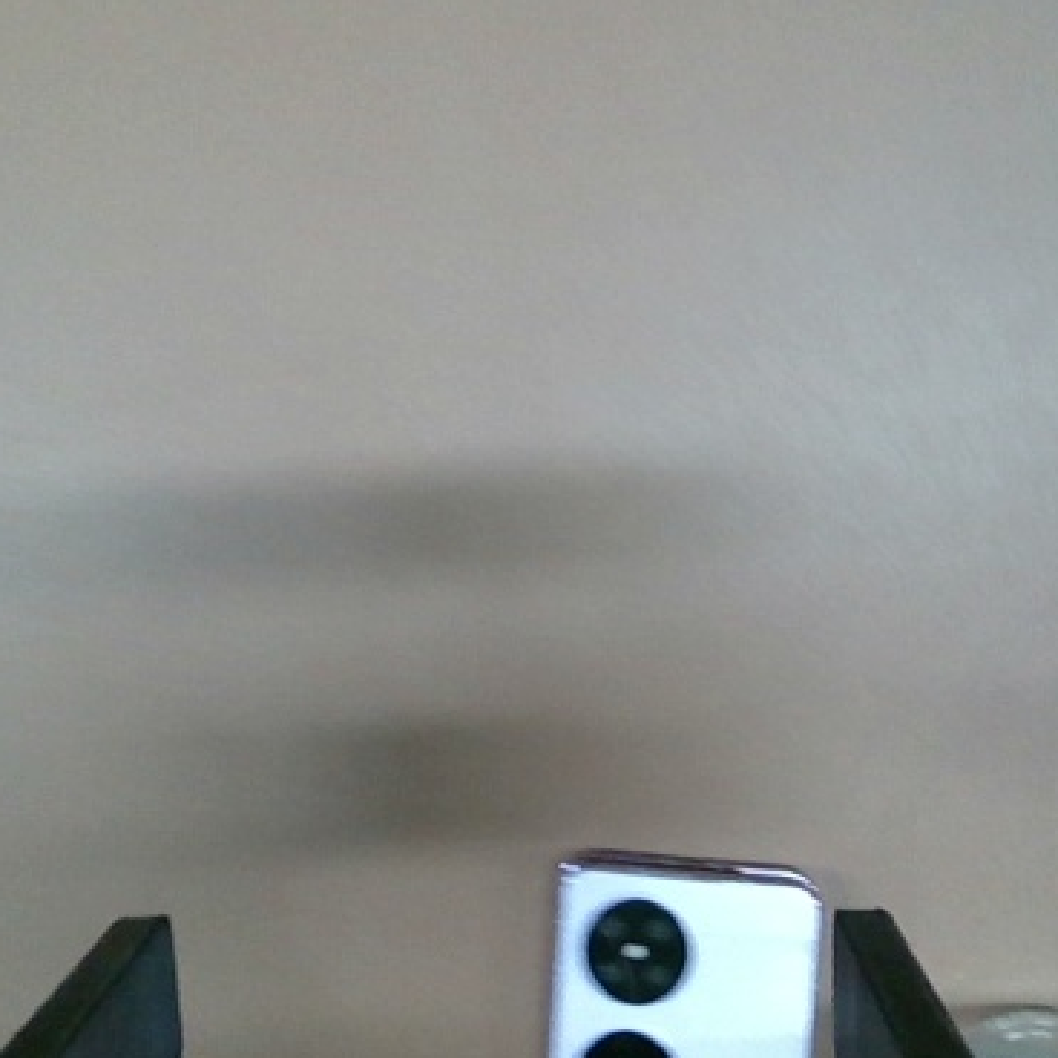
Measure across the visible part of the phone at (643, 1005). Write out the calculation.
Actual span ≈ 7.5 cm
Edge pixels: (550, 998), (813, 1020)
Span in pixels = √((813 - 550)² + (1020 - 998)²) = 264 px
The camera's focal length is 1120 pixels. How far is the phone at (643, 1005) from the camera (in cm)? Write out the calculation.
Depth = focal length × actual span / span in pixels = 1120 × 7.5 / 264 = 31.8 cm
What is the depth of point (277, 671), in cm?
33.2
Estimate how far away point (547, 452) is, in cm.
32.0
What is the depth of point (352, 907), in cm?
33.5
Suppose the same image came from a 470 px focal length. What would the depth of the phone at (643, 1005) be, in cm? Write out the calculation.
Depth = focal length × actual span / span in pixels = 470 × 7.5 / 264 = 13.4 cm
